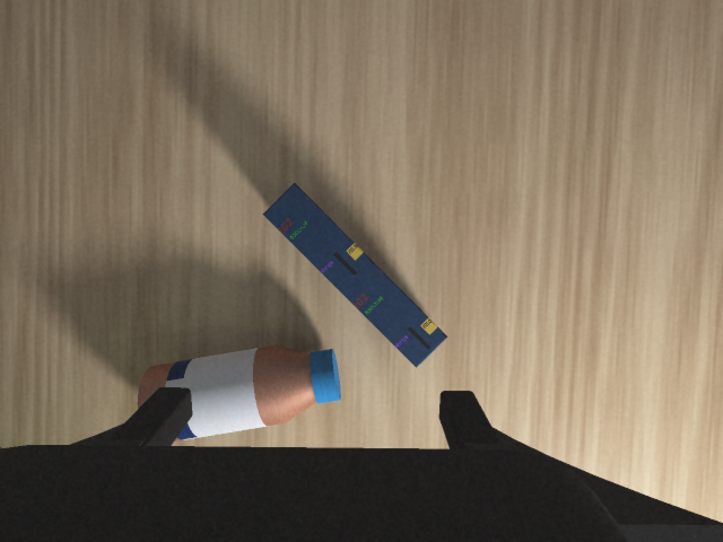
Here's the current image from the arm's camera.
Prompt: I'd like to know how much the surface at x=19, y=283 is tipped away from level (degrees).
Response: 0°

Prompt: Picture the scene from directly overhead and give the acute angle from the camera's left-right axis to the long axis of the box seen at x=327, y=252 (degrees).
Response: 45°

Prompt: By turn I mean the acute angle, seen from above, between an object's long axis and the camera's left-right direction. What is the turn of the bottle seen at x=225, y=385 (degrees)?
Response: 9°

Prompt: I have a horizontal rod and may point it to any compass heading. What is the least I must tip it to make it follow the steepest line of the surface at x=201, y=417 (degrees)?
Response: 14°

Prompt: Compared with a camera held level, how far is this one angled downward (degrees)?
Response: 87°

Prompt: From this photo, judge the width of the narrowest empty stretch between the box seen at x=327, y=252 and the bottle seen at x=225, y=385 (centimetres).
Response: 3.0 centimetres

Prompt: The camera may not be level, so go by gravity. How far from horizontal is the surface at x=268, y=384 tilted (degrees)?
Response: 17°

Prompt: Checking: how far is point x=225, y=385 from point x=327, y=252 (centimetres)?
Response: 9.2 centimetres

